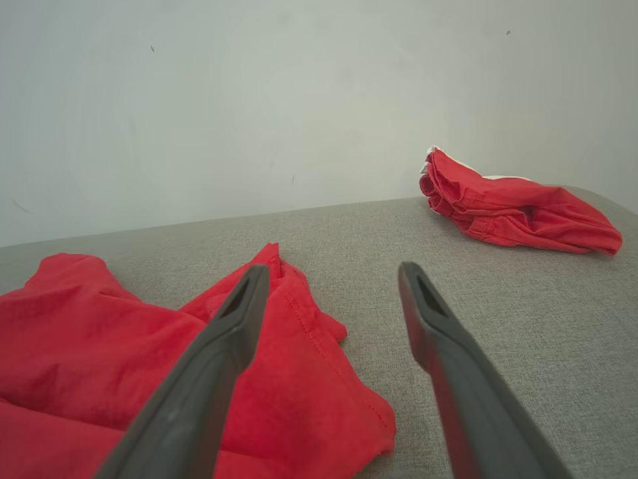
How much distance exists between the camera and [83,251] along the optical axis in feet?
1.415

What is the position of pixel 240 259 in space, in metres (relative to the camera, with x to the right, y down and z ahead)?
(-0.080, 0.021, 0.343)

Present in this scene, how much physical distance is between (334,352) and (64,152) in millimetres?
660

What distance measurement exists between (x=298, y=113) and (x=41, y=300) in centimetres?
43.0

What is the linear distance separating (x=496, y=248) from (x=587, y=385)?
0.142m

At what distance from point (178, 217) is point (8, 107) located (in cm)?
33.2

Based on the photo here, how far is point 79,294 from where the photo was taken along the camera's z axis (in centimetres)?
24.7

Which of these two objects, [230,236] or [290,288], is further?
[230,236]

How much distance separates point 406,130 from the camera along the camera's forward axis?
1.794ft

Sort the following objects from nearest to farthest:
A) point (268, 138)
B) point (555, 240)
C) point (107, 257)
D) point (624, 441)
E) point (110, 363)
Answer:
point (624, 441) → point (110, 363) → point (555, 240) → point (107, 257) → point (268, 138)

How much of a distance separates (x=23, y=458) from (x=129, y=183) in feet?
1.767

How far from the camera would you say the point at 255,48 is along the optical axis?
50.9cm

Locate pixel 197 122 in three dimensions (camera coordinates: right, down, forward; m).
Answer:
(-0.205, -0.199, 0.568)

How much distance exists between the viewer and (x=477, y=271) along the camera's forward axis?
0.269 m

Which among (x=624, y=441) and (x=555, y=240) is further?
(x=555, y=240)

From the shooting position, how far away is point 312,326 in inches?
8.19

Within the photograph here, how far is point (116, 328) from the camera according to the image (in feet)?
0.748

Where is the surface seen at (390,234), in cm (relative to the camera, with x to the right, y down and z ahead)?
(7.6, -0.5, 34.4)

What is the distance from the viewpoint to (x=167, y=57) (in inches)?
20.62

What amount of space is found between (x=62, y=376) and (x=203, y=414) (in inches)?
7.94

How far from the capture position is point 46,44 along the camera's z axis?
20.77 inches

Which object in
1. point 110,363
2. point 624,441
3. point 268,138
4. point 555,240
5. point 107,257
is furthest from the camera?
point 268,138

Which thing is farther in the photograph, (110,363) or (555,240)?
(555,240)
